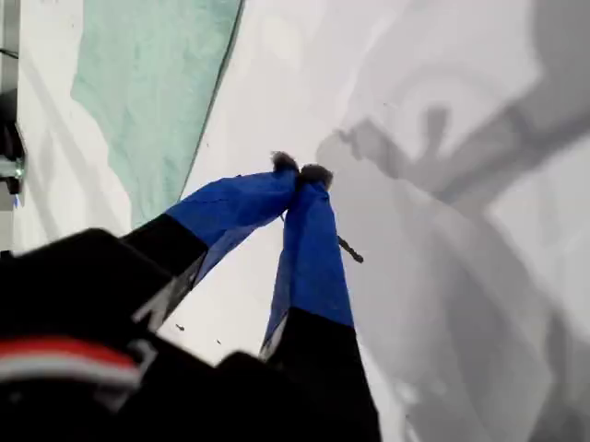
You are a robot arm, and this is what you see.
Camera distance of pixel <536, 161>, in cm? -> 14.5 centimeters.
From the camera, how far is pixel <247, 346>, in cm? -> 27.1 centimeters.
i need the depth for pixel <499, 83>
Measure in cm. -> 14.9 centimeters.
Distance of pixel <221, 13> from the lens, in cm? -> 23.7 centimeters.
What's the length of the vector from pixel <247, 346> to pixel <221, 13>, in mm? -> 187 millimeters.
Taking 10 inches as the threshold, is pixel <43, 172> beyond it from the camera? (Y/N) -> Y.
